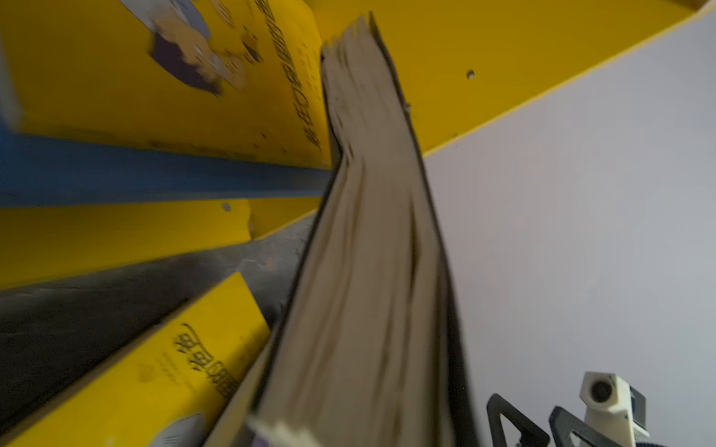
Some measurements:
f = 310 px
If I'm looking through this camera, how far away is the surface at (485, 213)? around 581 mm
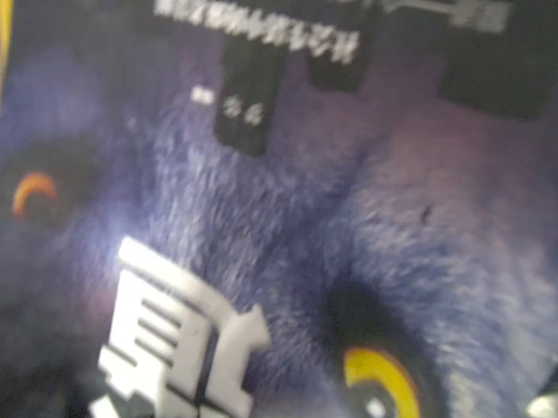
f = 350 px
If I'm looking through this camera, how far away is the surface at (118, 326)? around 91 mm
